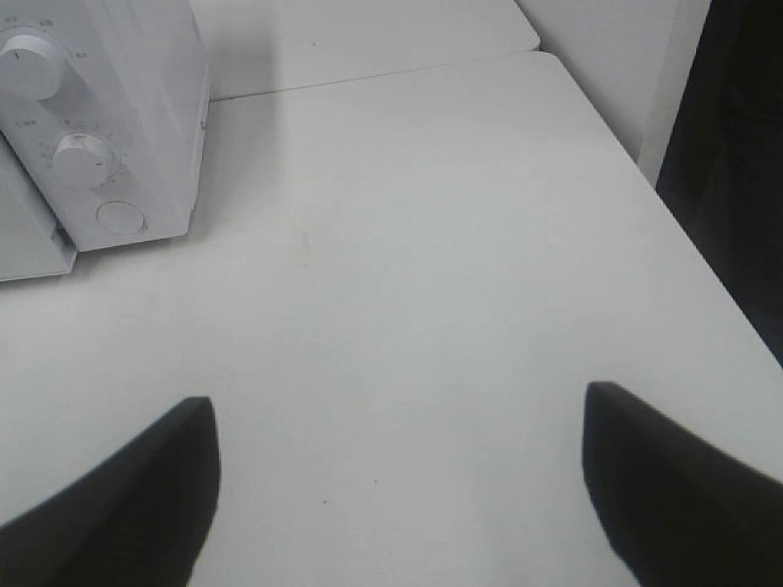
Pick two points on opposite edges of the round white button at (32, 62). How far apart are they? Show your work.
Physical size ≈ 4.0 cm
Opposite edges: (23, 98), (38, 39)
Apparent size = sqrt((38 - 23)^2 + (98 - 39)^2) = 61 px
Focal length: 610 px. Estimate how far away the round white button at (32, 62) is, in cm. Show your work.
Depth = focal length * physical size / apparent size = 610 * 4.0 / 61 = 40.0 cm
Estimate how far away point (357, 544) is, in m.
0.35
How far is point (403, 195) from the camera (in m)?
0.56
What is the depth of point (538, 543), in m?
0.34
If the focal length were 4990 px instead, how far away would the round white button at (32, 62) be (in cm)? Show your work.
Depth = focal length * physical size / apparent size = 4990 * 4.0 / 61 = 327.2 cm
